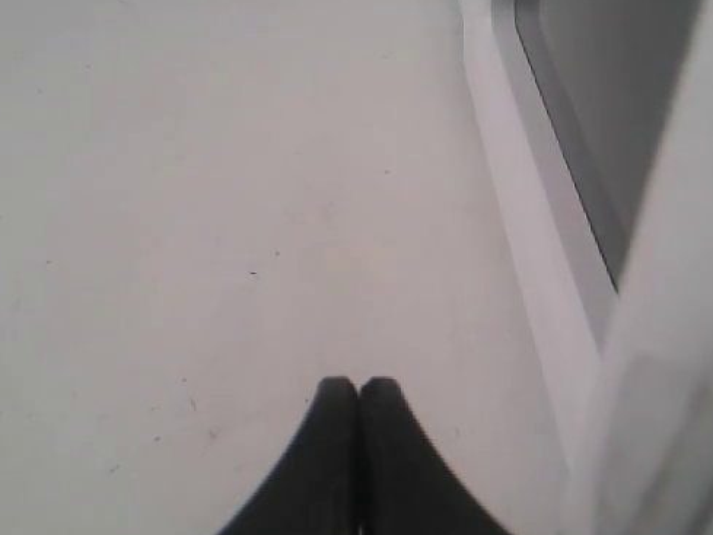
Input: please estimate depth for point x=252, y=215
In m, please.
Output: 0.348
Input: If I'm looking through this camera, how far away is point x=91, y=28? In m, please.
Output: 0.517
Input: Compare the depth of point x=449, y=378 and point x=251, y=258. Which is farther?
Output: point x=251, y=258
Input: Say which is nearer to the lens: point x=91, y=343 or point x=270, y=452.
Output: point x=270, y=452
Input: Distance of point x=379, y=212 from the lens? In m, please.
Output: 0.344
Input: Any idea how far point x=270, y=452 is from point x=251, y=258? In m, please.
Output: 0.101
